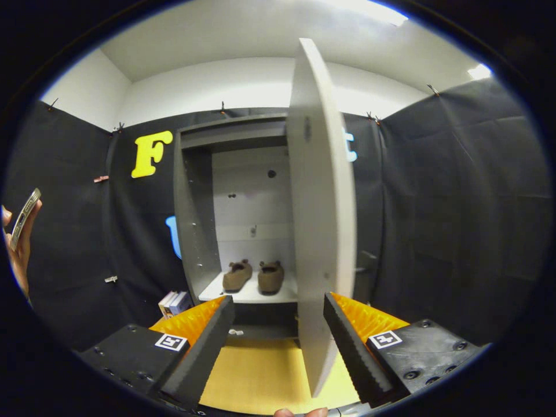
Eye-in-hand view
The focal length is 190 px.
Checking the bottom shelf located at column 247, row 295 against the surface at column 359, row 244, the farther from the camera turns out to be the surface at column 359, row 244.
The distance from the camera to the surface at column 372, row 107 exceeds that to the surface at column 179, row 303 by 60.8 cm.
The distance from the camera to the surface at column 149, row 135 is 92.1 cm.
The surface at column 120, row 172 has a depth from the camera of 89.5 cm.
